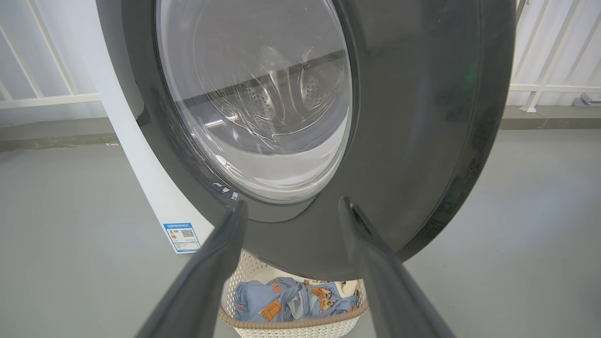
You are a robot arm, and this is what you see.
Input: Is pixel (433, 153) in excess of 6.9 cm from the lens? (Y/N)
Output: Y
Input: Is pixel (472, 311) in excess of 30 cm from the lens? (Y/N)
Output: Y
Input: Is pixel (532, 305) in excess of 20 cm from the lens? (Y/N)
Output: Y
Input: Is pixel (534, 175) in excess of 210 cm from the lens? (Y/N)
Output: N
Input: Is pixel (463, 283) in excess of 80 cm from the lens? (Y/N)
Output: N
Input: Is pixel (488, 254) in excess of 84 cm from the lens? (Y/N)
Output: N
